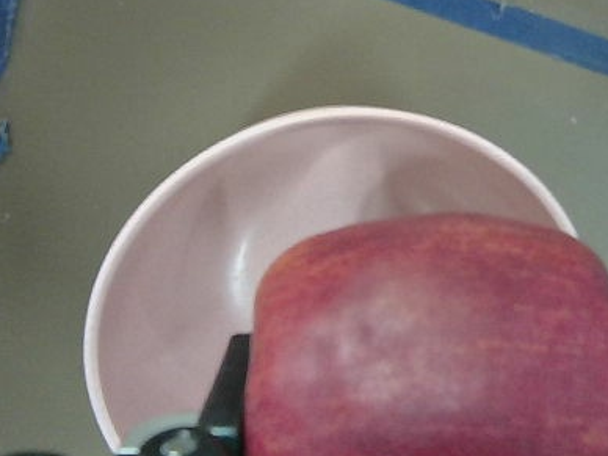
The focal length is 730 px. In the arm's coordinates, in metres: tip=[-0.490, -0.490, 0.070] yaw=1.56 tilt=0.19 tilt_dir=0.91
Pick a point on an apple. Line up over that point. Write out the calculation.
Apple: pixel (448, 414)
Going straight down, the gripper lands at: (429, 371)
Gap right in the image ≈ -0.005 m (measured parallel to the ground, though from here the point appears right of the landing spot)
Gap up in the image ≈ 0.019 m (measured parallel to the ground, though from here the point appears below the landing spot)
Image right, in the arm's axes = (cos(yaw), sin(yaw)) = (cos(1.56), sin(1.56)) = (0.011, 1.000)
Image up, in the arm's axes = (-sin(yaw), cos(yaw)) = (-1.000, 0.011)
Move = gap right · image right + gap up · image up = -0.005 · (0.011, 1.000) + 0.019 · (-1.000, 0.011) = (-0.019, -0.005) m
Target = tip + move = (-0.490, -0.490) + (-0.019, -0.005) = (-0.509, -0.495) m
Length of the move = √((-0.019)² + (-0.005)²) = 0.01965 m
Lined up already (within 0.02 m)? 0.01965 < 0.02, so yes
